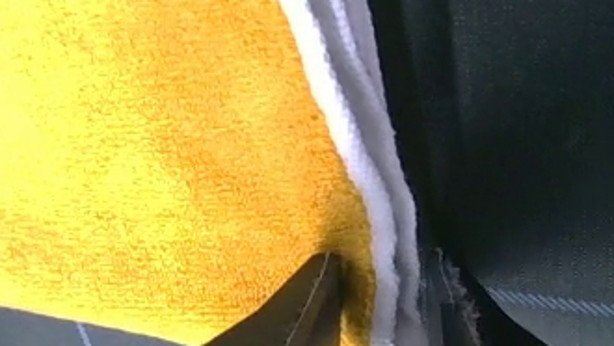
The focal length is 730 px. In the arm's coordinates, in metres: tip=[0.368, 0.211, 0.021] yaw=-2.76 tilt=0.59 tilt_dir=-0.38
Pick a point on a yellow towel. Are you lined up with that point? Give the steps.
Yellow towel: pixel (60, 118)
Where the gripper would land: (381, 275)
Gap right in the image ≈ -0.070 m
Gap up in the image ≈ 0.026 m
Image right, in the arm's axes = (cos(yaw), sin(yaw)) = (cos(-2.76), sin(-2.76)) = (-0.928, -0.372)
Image up, in the arm's axes = (-sin(yaw), cos(yaw)) = (0.372, -0.928)
Move = gap right * image right + gap up * image up = -0.070 * (-0.928, -0.372) + 0.026 * (0.372, -0.928) = (0.075, 0.002) m
Target = tip + move = (0.368, 0.211) + (0.075, 0.002) = (0.443, 0.213) m
Length of the move = sqrt(0.075^2 + 0.002^2) = 0.075 m
Lined up (within 0.02 m)? 0.075 >= 0.02, so no
